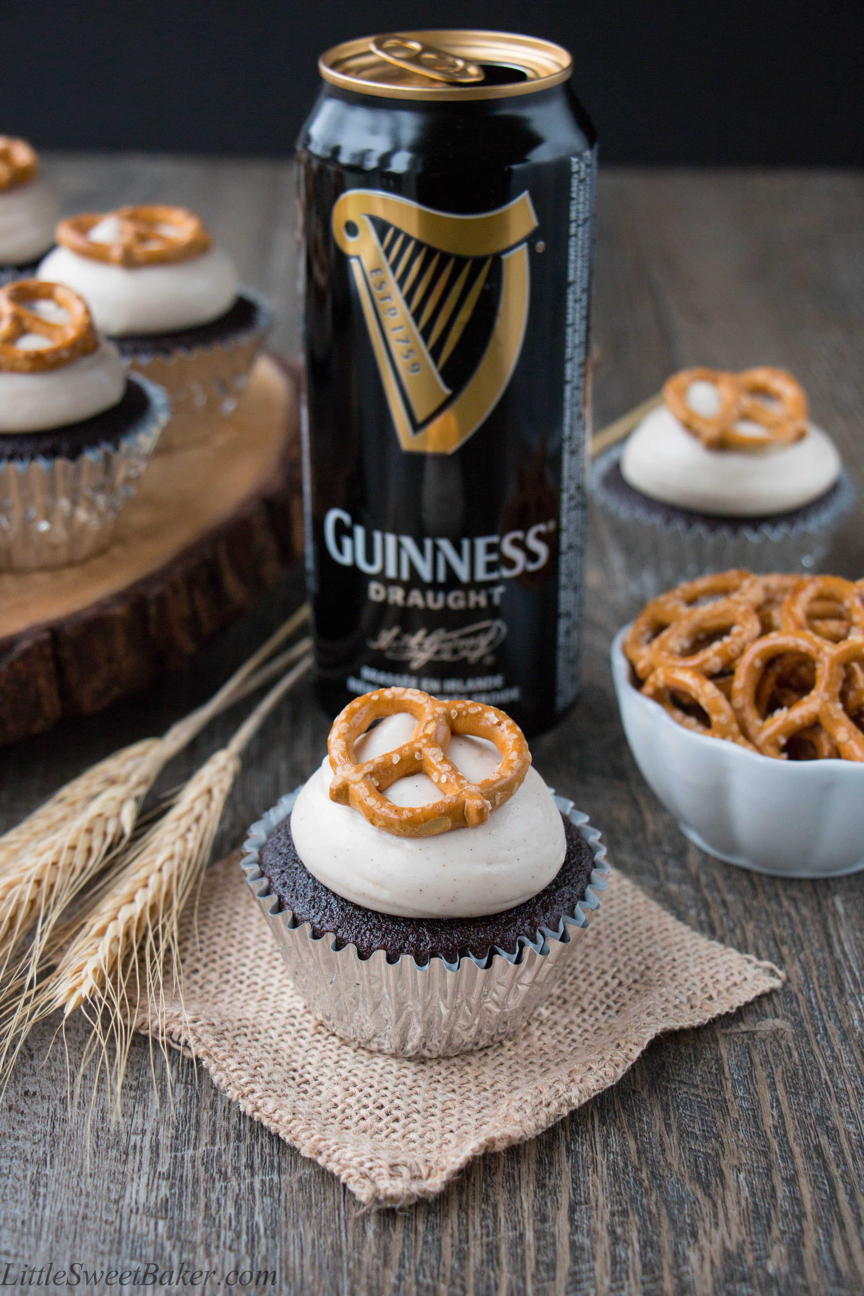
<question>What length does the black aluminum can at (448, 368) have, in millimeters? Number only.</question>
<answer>148</answer>
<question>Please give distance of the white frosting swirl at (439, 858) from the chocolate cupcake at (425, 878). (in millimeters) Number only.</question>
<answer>5</answer>
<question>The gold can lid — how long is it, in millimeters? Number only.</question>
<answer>56</answer>
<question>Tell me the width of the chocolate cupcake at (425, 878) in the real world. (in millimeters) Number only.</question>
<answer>70</answer>
